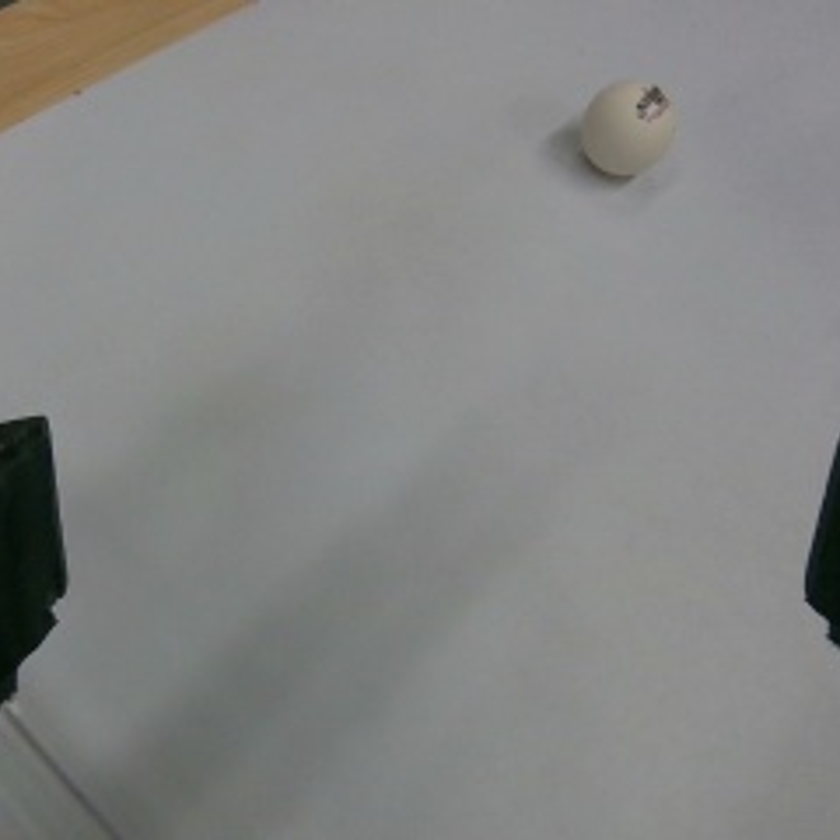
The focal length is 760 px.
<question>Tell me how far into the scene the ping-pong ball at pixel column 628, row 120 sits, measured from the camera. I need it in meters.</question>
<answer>roughly 0.319 meters</answer>
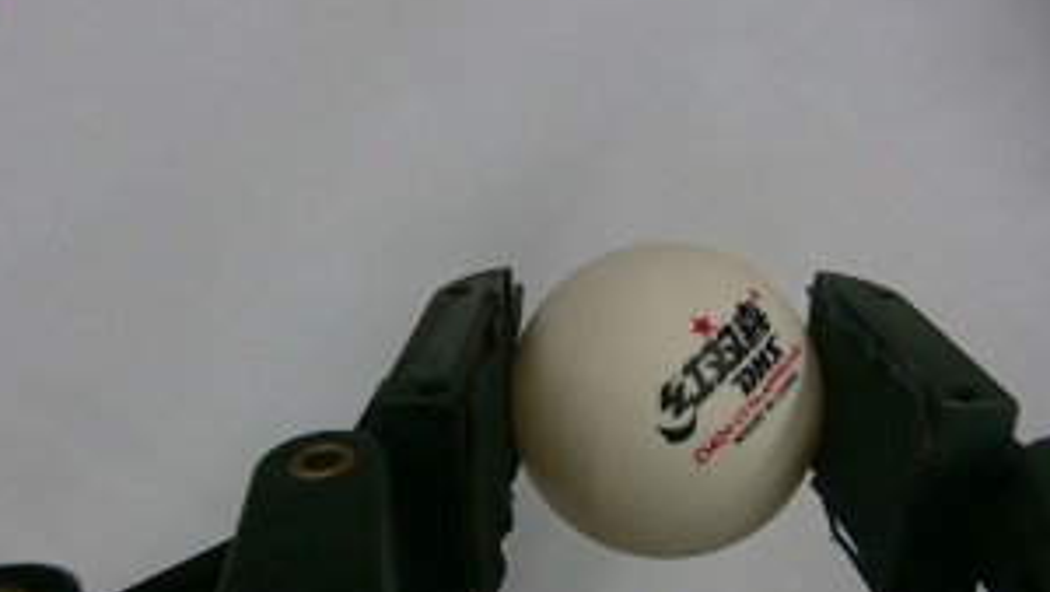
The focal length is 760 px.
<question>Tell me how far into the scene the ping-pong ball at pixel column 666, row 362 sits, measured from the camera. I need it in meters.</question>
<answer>roughly 0.081 meters</answer>
